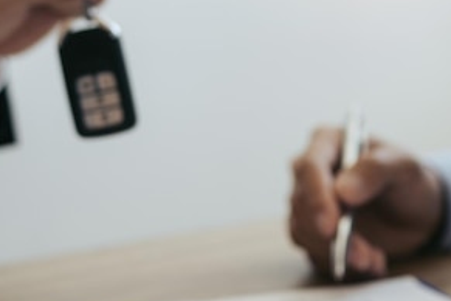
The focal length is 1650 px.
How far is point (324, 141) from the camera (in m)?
1.044
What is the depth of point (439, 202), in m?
1.057
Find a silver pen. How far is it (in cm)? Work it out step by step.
Location: (347, 162)
Opposite edges: (337, 280), (355, 106)
Size in the image = sqrt((355 - 337)^2 + (280 - 106)^2) = 175 px
Physical size ≈ 11.0 cm
Distance = focal length * physical size / size in the image = 1650 * 11.0 / 175 = 103.7 cm
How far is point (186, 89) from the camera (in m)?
1.503
